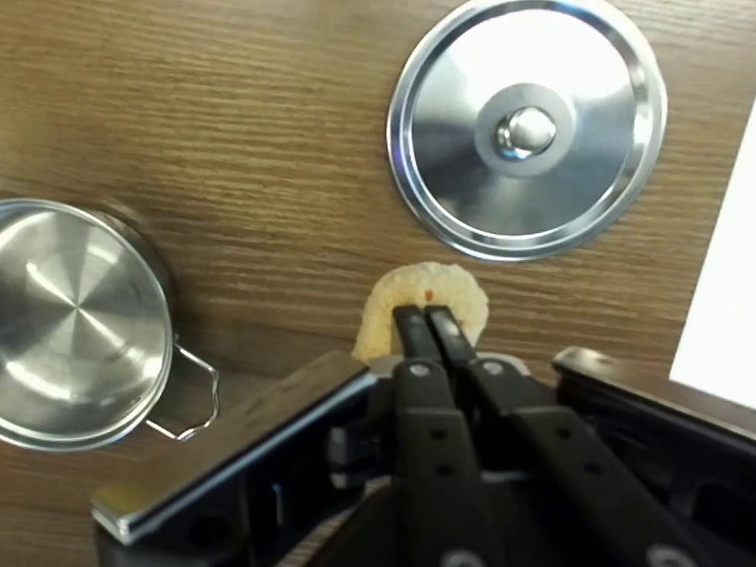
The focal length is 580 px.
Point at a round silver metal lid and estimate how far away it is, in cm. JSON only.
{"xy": [530, 107], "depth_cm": 22.0}
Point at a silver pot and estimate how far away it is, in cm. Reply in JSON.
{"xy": [39, 294], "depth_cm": 24.5}
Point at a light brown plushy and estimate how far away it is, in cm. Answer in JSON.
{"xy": [424, 284], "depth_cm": 18.0}
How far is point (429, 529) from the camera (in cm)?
7.2
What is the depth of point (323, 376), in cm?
11.8
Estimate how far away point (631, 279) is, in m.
0.237
